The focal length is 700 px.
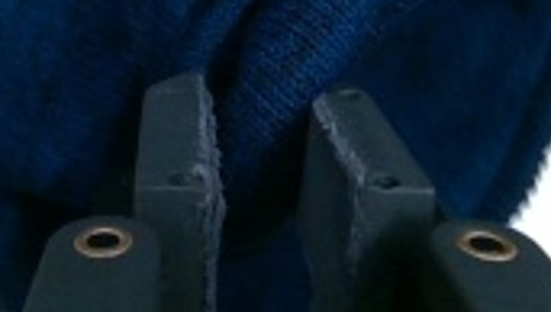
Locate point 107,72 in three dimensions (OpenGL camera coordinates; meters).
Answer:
(-0.025, 0.012, -0.100)

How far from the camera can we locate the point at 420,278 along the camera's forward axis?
2.93 inches

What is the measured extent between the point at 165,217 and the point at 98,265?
0.038ft

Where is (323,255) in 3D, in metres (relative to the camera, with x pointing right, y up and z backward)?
(0.006, -0.012, -0.088)

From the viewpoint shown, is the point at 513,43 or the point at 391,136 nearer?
the point at 391,136

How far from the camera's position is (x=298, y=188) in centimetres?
10.1

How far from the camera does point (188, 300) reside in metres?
0.078

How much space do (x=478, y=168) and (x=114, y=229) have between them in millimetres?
118

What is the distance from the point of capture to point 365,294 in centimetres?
8.0

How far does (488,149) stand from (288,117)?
0.089m

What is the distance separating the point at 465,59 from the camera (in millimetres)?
177

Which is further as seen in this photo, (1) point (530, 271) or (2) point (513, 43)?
(2) point (513, 43)

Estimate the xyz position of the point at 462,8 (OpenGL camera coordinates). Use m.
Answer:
(0.046, 0.037, -0.179)

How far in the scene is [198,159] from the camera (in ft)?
0.265

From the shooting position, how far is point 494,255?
0.073 meters

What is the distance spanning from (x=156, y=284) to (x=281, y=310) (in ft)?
0.244

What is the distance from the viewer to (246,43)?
101 mm

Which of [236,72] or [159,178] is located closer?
[159,178]

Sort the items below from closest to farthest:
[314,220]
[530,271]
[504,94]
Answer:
[530,271]
[314,220]
[504,94]

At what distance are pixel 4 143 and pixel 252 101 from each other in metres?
0.039

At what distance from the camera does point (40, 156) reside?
0.097m

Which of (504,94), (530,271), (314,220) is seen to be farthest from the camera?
(504,94)

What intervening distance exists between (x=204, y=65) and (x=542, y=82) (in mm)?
108
